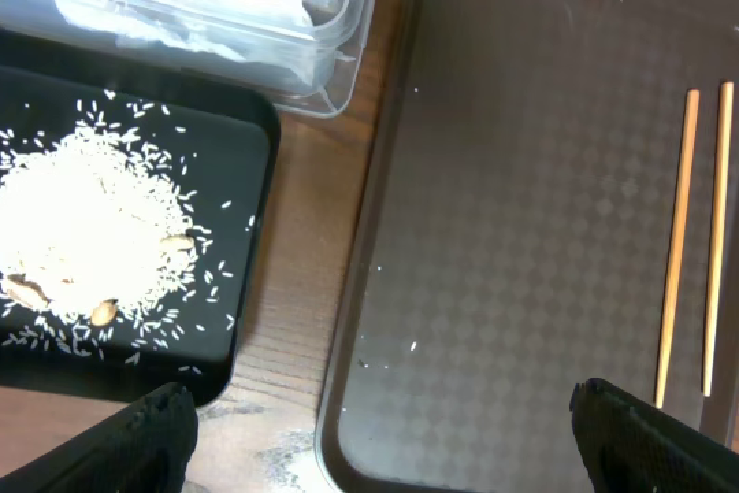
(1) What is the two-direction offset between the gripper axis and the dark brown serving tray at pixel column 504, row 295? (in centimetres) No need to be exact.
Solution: right: 9 and down: 10
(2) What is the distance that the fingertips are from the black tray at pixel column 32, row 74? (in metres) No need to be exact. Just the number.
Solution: 0.31
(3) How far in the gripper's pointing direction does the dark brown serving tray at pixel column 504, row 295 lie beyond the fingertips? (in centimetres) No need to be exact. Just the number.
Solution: 20
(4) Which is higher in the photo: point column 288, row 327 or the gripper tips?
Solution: point column 288, row 327
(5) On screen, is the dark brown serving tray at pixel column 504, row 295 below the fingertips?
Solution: no
